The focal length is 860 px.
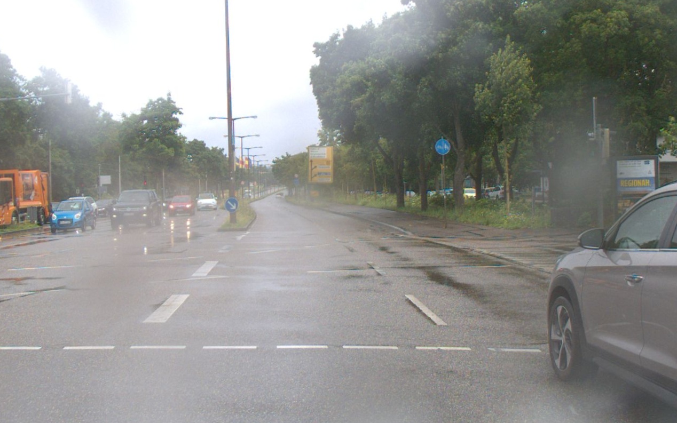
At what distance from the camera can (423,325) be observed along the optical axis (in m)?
9.81

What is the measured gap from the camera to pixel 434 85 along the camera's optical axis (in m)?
41.5

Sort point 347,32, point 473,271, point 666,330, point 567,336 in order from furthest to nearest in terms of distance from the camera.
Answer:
point 347,32 → point 473,271 → point 567,336 → point 666,330

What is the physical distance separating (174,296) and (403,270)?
17.7ft

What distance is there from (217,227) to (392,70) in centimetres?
1933

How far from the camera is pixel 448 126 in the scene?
50.7 metres

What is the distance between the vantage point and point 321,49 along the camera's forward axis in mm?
62721

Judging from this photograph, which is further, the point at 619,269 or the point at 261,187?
the point at 261,187

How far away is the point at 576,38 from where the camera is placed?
44.1 meters

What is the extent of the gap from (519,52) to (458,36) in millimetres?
2953

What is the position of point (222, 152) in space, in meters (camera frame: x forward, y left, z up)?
(36.03, 4.87, 2.35)

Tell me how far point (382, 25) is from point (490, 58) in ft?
52.6

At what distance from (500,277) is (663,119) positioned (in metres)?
28.0

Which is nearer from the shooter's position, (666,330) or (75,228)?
(666,330)

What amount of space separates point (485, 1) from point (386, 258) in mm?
24904

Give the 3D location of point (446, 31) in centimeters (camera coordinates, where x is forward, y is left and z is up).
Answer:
(4066, -510, 812)

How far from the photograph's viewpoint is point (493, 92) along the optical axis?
35395 mm

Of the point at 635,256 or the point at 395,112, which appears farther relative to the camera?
the point at 395,112

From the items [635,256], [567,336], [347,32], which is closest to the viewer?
[635,256]

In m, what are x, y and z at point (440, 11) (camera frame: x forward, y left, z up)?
(42.16, -4.98, 9.34)

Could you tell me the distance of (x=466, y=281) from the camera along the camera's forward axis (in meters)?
14.3

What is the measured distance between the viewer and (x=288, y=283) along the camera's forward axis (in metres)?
13.9

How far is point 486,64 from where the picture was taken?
3994 cm
